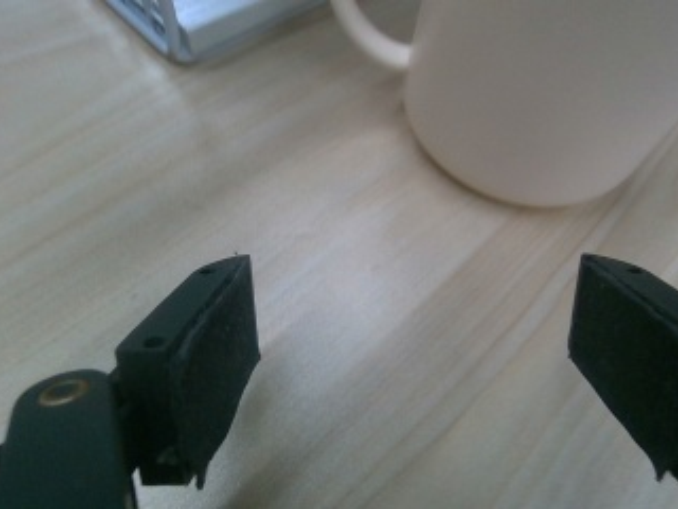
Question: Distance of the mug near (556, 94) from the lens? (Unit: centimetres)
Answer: Looks like 10.9 cm.

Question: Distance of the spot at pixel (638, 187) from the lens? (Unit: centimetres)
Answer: Looks like 15.6 cm.

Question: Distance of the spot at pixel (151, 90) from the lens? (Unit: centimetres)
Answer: Looks like 16.2 cm.

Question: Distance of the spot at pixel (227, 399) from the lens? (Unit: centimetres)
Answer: Looks like 8.1 cm.

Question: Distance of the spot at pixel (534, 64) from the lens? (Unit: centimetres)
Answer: Looks like 10.5 cm.

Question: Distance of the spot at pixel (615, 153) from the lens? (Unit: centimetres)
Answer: Looks like 12.3 cm.

